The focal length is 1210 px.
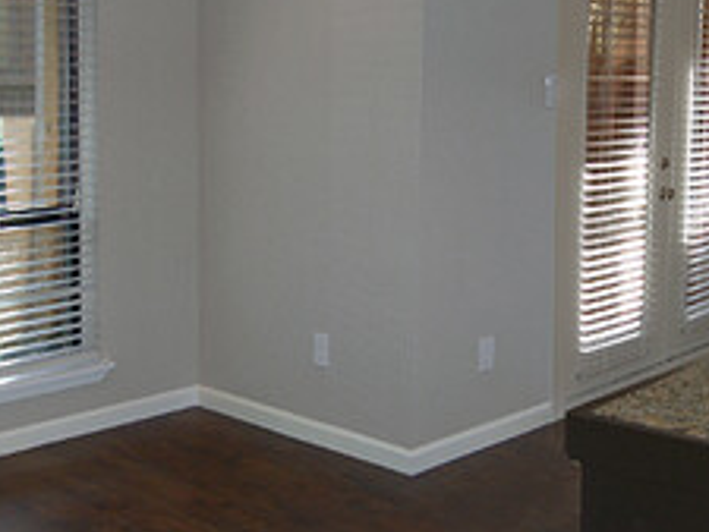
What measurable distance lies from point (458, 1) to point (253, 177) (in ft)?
3.47

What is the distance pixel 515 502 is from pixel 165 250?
1728 mm

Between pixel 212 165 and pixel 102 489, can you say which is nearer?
pixel 102 489

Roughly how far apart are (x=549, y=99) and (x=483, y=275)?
75cm

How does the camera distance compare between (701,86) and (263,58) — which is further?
(701,86)

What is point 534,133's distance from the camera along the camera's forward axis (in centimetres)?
462

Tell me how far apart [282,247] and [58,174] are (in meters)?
0.88

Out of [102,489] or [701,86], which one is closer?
[102,489]

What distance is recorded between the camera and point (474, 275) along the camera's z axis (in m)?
4.42

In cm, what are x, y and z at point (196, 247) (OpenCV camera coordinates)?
(-65, -8, 491)

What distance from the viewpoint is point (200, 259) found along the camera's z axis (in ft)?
16.2

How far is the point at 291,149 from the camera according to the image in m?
4.51

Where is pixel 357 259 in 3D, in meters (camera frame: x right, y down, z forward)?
(0.01, -0.02, 4.35)

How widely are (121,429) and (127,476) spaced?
1.81 feet

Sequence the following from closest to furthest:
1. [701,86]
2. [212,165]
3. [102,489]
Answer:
[102,489]
[212,165]
[701,86]

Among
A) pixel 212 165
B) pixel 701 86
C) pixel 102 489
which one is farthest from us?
pixel 701 86

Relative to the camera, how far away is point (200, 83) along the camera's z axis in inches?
189

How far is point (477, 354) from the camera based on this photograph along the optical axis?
14.7 feet

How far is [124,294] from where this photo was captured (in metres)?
4.67

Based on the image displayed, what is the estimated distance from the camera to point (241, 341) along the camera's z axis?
4812 mm

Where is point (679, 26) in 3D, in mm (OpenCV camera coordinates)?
(1440, -1069, 5462)

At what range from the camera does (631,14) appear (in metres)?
5.13

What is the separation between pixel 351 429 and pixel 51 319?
3.92 feet
